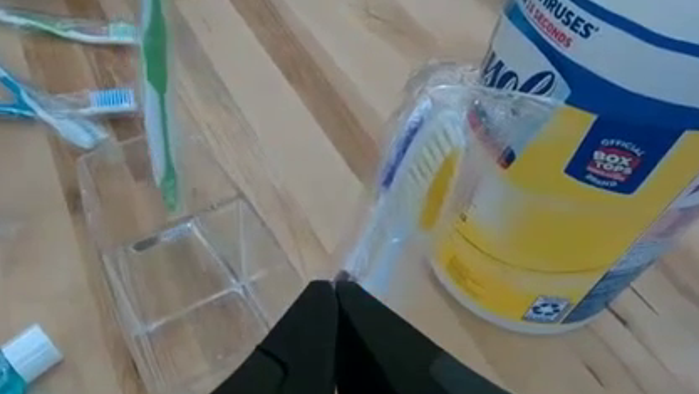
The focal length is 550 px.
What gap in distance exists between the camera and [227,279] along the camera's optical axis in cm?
30.0

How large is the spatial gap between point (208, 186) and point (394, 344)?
0.918 ft

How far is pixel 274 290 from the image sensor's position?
0.981 ft

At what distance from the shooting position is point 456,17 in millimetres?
480

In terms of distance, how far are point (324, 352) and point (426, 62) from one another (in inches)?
15.35

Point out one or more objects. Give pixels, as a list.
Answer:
- clear wrapper (156, 91)

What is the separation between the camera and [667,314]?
12.51 inches

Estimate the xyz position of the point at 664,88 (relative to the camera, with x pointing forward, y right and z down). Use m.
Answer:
(0.171, 0.090, -0.031)

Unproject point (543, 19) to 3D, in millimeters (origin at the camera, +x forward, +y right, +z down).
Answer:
(186, 62, -57)

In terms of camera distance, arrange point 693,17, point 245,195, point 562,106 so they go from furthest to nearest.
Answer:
point 245,195 → point 562,106 → point 693,17

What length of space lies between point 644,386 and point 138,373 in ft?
0.83

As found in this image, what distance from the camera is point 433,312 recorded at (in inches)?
11.87

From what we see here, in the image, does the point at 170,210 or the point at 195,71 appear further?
the point at 195,71

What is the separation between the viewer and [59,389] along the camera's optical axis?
25.0cm

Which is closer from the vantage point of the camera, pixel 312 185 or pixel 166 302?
pixel 166 302

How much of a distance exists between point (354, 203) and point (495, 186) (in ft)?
0.40

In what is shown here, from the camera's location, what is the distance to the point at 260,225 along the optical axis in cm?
32.5

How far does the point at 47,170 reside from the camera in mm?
333
